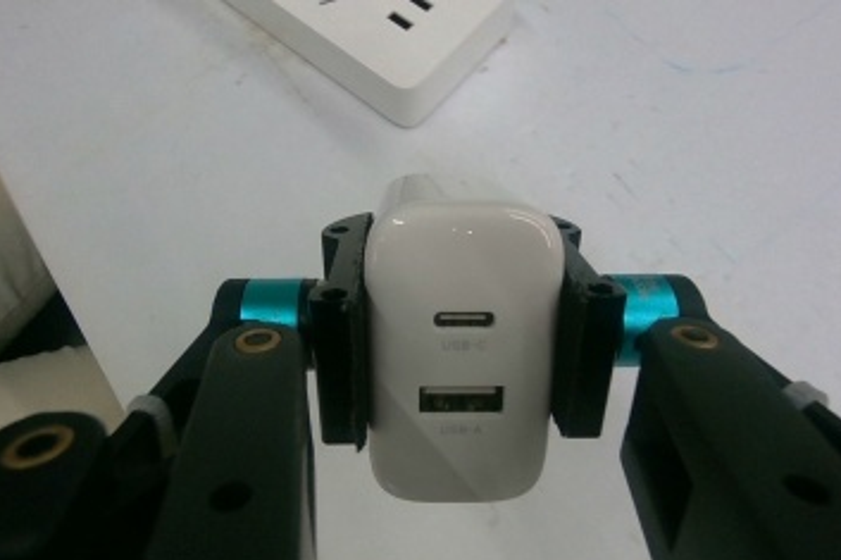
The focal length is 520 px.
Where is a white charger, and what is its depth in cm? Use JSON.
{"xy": [463, 272], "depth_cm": 9.1}
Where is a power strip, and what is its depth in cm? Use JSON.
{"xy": [399, 48], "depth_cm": 23.0}
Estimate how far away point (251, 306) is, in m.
0.09
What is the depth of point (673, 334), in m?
0.08
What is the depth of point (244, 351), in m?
0.07
